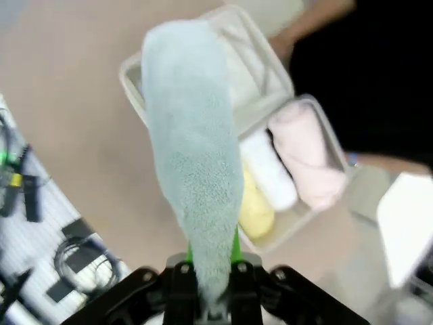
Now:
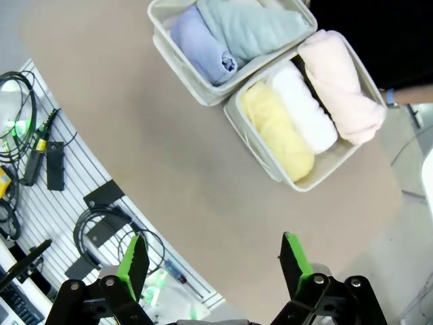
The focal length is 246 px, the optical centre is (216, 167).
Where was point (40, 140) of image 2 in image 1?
[16, 174]
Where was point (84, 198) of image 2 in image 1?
[62, 230]
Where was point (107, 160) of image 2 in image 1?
[85, 209]
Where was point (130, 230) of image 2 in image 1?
[105, 259]
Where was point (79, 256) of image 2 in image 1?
[59, 278]
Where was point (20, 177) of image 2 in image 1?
[0, 208]
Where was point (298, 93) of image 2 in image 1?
[264, 159]
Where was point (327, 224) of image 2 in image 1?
[284, 261]
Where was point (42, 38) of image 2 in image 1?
[13, 76]
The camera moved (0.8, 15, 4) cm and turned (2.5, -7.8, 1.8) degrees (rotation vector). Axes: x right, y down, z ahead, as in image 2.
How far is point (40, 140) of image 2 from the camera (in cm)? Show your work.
Match in image 1: (16, 174)
Lens distortion: too large to triangulate
Depth ≈ 60.3 cm
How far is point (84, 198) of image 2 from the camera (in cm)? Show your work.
Match in image 1: (62, 230)
Lens distortion: too large to triangulate
Depth ≈ 64.9 cm
